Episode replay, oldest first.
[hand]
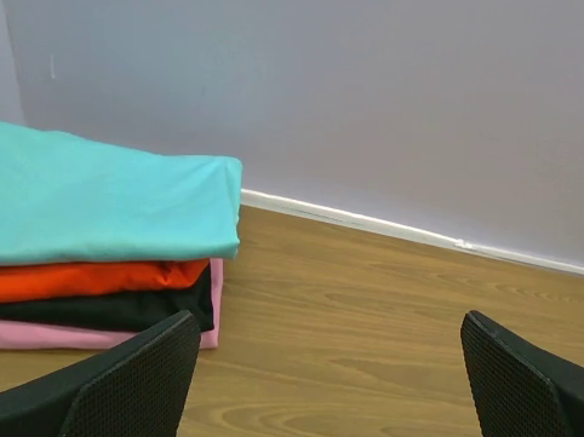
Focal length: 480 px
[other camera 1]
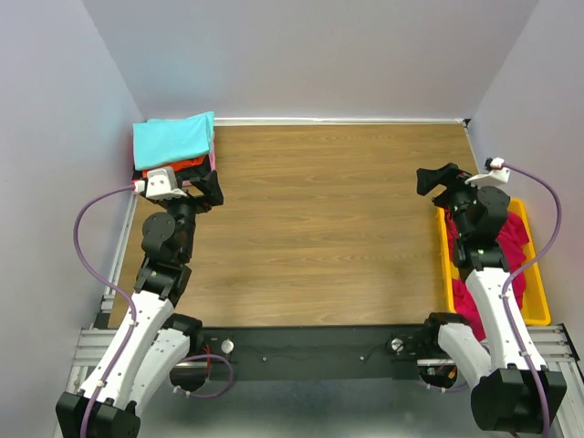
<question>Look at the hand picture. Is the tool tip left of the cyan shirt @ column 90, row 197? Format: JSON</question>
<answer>{"result": false}</answer>
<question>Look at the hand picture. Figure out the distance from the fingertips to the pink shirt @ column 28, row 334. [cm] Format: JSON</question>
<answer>{"result_cm": 37.1}</answer>
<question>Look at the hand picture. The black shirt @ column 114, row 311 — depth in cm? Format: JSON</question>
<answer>{"result_cm": 41.4}</answer>
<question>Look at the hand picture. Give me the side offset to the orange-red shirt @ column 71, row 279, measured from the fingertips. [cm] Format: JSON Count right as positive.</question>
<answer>{"right_cm": -22.6}</answer>
